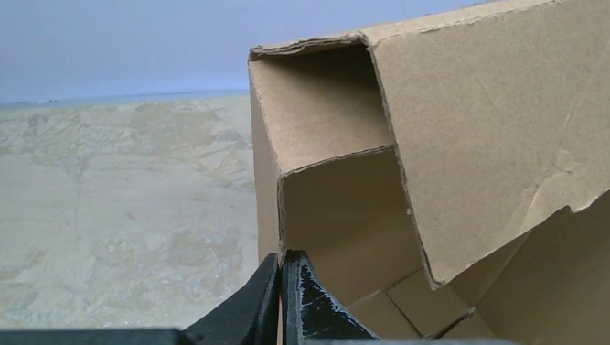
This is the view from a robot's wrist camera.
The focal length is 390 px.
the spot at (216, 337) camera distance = 3 in
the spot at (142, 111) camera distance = 20 in
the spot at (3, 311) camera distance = 13 in
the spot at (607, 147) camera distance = 5 in
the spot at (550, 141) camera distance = 4 in
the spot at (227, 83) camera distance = 23 in
